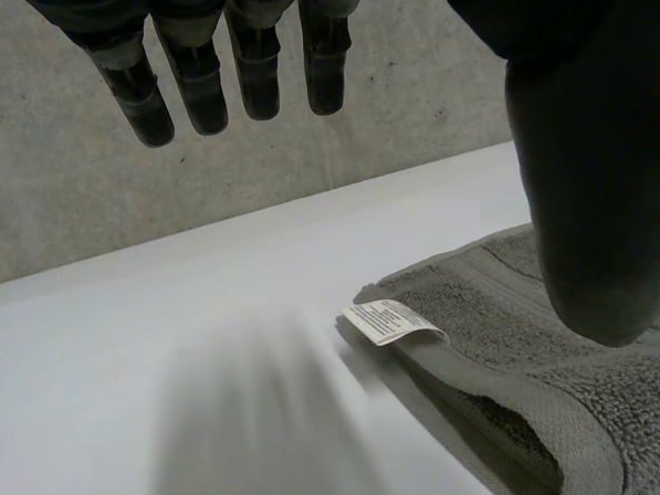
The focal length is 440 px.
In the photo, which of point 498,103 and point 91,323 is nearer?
point 91,323

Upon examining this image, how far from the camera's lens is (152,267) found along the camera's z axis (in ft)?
1.668

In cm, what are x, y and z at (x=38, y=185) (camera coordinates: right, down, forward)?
(-38.7, -8.3, 58.1)

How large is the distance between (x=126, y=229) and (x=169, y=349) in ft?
1.225

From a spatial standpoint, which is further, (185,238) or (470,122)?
(470,122)

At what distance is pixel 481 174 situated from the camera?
611mm

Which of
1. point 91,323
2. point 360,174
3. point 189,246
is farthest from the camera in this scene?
point 360,174

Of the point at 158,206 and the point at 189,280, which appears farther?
the point at 158,206

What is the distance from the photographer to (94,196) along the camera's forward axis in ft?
1.986

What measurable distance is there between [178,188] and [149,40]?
0.642 feet

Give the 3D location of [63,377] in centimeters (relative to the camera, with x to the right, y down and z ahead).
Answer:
(-19.0, 9.3, 30.9)

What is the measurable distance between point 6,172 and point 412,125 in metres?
0.587

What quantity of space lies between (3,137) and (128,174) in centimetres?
14.7

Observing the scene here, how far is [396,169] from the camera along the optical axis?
0.735 m

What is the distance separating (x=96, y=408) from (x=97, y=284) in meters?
0.246

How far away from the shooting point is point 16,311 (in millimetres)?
448

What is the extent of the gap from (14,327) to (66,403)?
0.602ft

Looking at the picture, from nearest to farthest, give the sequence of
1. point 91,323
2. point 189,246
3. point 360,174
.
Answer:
point 91,323, point 189,246, point 360,174

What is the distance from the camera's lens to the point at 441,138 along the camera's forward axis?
2.447 ft

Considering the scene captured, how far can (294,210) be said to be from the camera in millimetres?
633

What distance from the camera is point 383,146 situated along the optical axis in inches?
28.23

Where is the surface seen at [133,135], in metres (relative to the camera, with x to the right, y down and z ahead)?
(-0.269, -0.153, 0.600)

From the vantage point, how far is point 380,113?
0.700 metres
